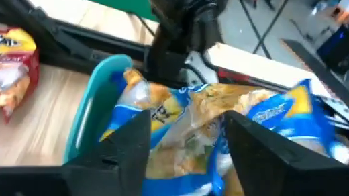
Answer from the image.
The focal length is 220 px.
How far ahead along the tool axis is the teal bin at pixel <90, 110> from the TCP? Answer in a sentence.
Along the gripper's pointing direction, the teal bin at pixel <90, 110> lies ahead of the fingertips by 3.7 centimeters.
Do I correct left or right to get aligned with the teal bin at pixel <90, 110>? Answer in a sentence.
For alignment with the teal bin at pixel <90, 110>, the direction of travel is left.
